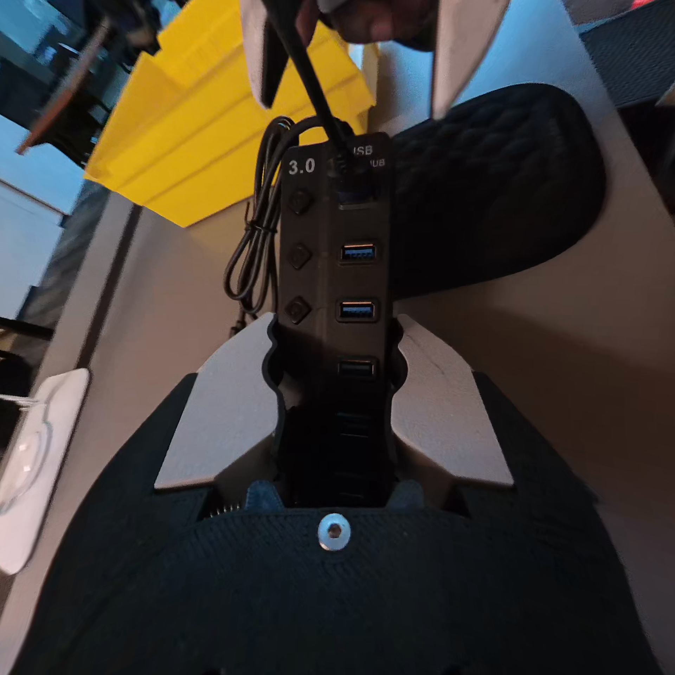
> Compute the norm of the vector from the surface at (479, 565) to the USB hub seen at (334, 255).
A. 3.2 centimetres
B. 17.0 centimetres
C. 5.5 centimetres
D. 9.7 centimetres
D. 9.7 centimetres
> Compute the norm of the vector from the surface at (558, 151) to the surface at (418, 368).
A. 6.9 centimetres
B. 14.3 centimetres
B. 14.3 centimetres
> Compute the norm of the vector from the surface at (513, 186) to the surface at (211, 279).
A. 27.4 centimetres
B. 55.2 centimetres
A. 27.4 centimetres
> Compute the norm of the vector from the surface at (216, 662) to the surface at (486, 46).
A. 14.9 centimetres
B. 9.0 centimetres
A. 14.9 centimetres
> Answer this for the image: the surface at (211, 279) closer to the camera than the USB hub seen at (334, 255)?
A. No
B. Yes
A. No
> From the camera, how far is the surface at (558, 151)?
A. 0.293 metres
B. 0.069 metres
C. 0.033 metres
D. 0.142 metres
D. 0.142 metres
